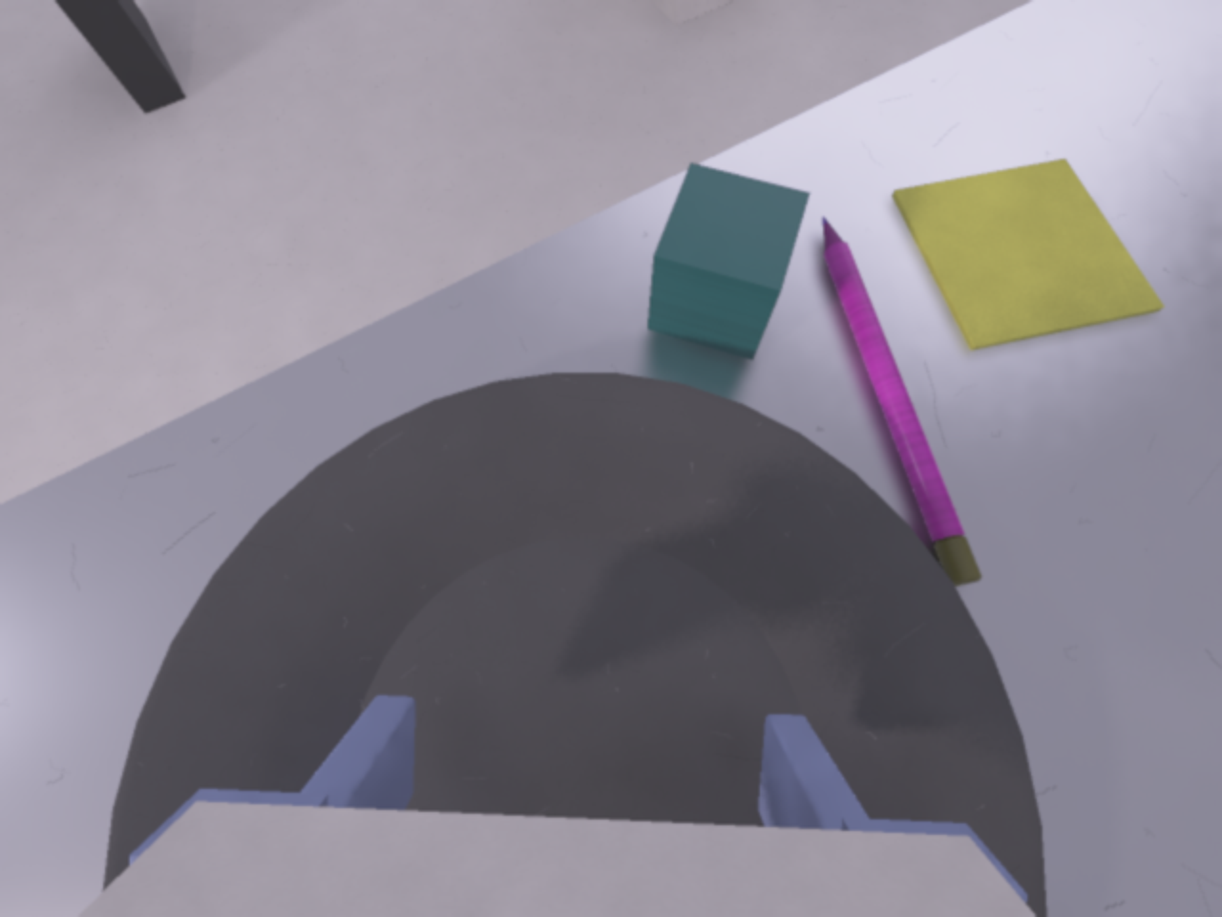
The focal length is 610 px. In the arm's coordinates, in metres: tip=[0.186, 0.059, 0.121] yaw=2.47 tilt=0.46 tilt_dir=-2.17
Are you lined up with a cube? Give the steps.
Cube: at (724, 258)
Going straight down, the gripper lands at: (593, 746)
Gap right in the image ≈ 0.031 m
Gap up in the image ≈ 0.131 m
Image right, in the arm's axes = (cos(yaw), sin(yaw)) = (cos(2.47), sin(2.47)) = (-0.783, 0.622)
Image up, in the arm's axes = (-sin(yaw), cos(yaw)) = (-0.622, -0.783)
Move = gap right · image right + gap up · image up = 0.031 · (-0.783, 0.622) + 0.131 · (-0.622, -0.783) = (-0.106, -0.083) m
Goal = tip + move = (0.186, 0.059) + (-0.106, -0.083) = (0.080, -0.024) m
Length of the move = √((-0.106)² + (-0.083)²) = 0.135 m
Lined up (within 0.02 m)? 0.135 ≥ 0.02, so no
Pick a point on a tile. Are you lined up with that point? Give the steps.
Tile: at (1024, 253)
Going straight down, the gripper lands at: (593, 746)
Gap right in the image ≈ 0.144 m
Gap up in the image ≈ 0.167 m
Image right, in the arm's axes = (cos(yaw), sin(yaw)) = (cos(2.47), sin(2.47)) = (-0.783, 0.622)
Image up, in the arm's axes = (-sin(yaw), cos(yaw)) = (-0.622, -0.783)
Move = gap right · image right + gap up · image up = 0.144 · (-0.783, 0.622) + 0.167 · (-0.622, -0.783) = (-0.217, -0.041) m
Goal = tip + move = (0.186, 0.059) + (-0.217, -0.041) = (-0.031, 0.018) m
Length of the move = √((-0.217)² + (-0.041)²) = 0.221 m
Lined up (within 0.02 m)? 0.221 ≥ 0.02, so no
